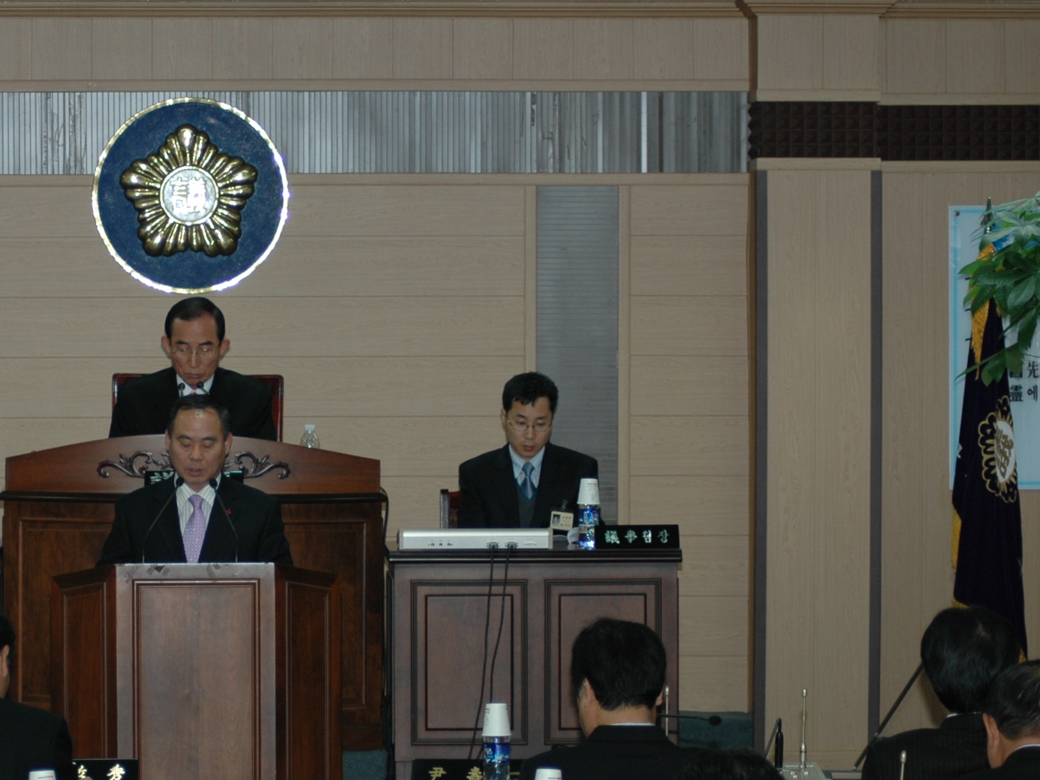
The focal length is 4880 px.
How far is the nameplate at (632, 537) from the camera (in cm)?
1506.9
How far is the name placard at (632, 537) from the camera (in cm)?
1506.9
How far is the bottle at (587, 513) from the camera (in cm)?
1507.5
